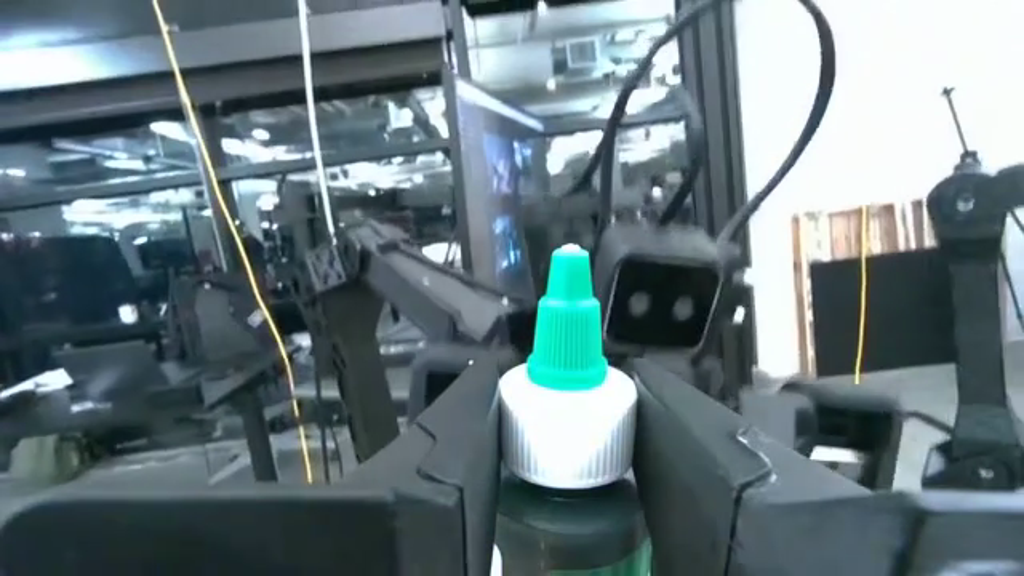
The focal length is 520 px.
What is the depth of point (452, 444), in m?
0.07
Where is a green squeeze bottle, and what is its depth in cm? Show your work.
Position in the image: (570, 512)
Edge pixels: (501, 410), (634, 410)
Size in the image = 634 - 501 = 133 px
Physical size ~ 2.3 cm
Distance = focal length * physical size / size in the image = 520 * 2.3 / 133 = 9.0 cm
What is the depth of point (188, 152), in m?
3.16
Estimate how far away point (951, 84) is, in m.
2.89
